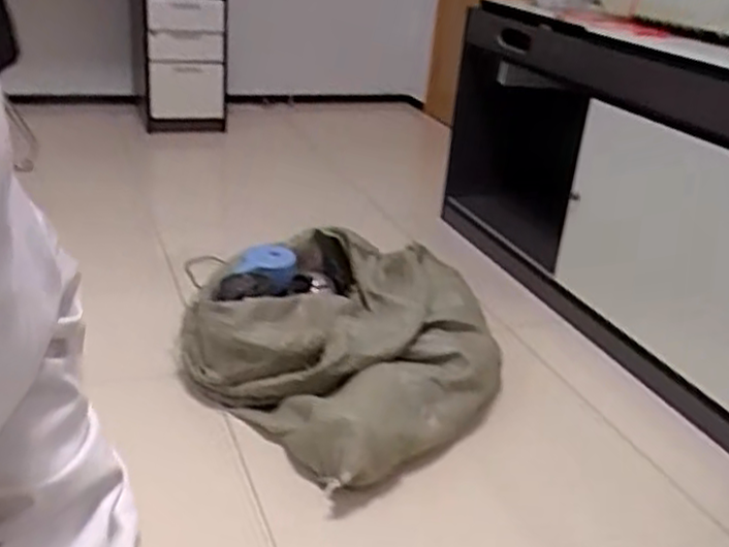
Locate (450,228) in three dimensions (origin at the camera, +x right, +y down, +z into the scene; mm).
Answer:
(246, -128, 2161)

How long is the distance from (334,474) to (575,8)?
131.4 cm

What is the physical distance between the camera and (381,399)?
137.4 centimetres

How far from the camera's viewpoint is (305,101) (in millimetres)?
2873

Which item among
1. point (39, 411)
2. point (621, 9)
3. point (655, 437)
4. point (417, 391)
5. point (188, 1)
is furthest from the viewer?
point (188, 1)

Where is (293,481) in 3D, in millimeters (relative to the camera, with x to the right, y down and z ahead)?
(-126, 371, 1349)

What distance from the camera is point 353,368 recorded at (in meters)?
1.412

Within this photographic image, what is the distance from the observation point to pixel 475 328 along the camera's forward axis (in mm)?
1565

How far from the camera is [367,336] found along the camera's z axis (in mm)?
1480

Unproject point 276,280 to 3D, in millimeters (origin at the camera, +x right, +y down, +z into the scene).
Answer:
(-183, 14, 1570)

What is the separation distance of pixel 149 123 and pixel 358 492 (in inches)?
70.92

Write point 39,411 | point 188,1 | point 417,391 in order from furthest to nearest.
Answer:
point 188,1
point 417,391
point 39,411

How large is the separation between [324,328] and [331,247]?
10.97 inches

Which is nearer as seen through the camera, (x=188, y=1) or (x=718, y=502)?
(x=718, y=502)

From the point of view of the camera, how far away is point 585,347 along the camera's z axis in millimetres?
1800

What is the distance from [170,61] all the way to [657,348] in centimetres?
186.5

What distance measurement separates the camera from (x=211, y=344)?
4.680 ft

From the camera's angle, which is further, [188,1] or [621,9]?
[188,1]

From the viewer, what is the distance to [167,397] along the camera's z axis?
5.002ft

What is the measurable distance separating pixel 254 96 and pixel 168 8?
41.3cm

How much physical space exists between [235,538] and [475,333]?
62.9 cm

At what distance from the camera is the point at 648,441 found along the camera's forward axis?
1603 mm

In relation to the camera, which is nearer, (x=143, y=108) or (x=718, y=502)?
(x=718, y=502)
